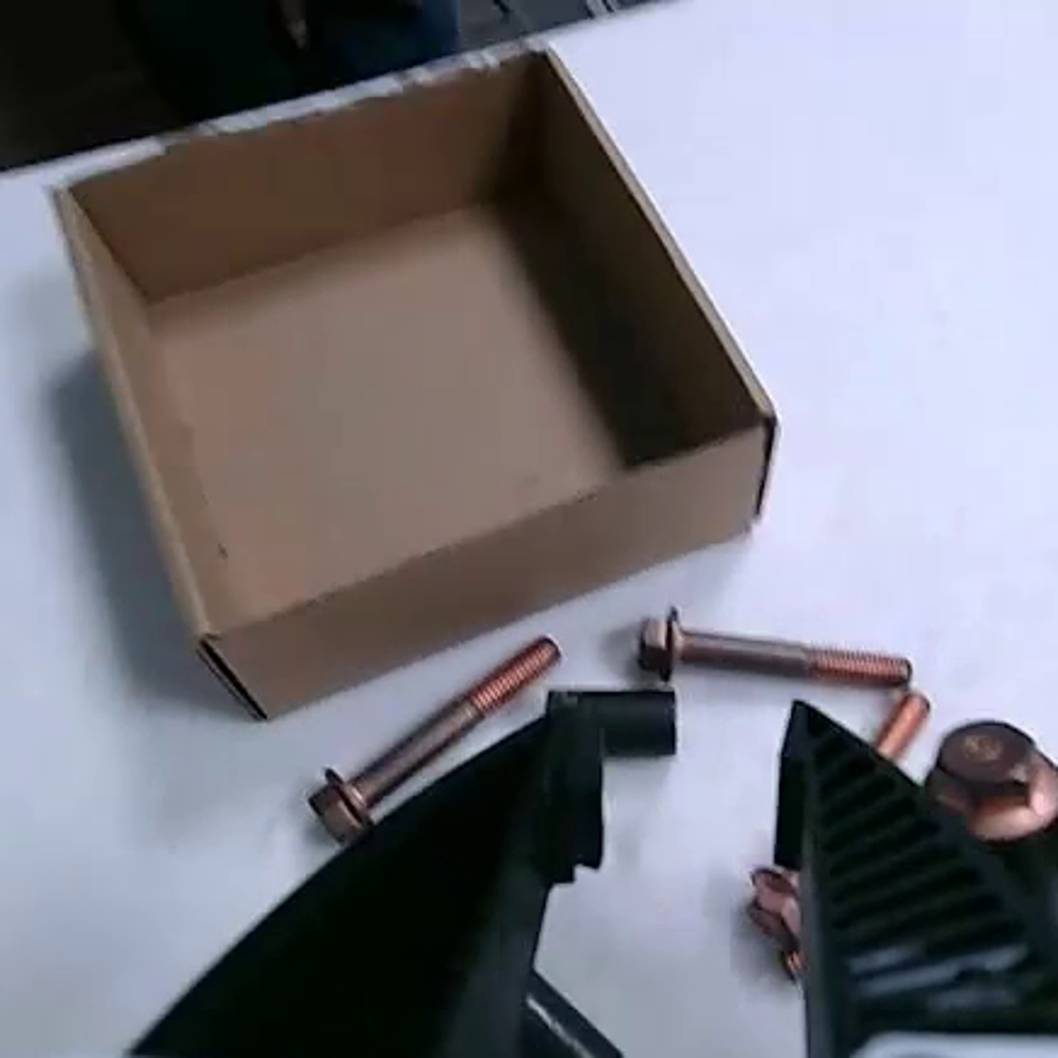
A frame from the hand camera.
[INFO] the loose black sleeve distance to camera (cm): 29.3
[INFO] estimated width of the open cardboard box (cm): 16.4
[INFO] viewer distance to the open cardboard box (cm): 30.5
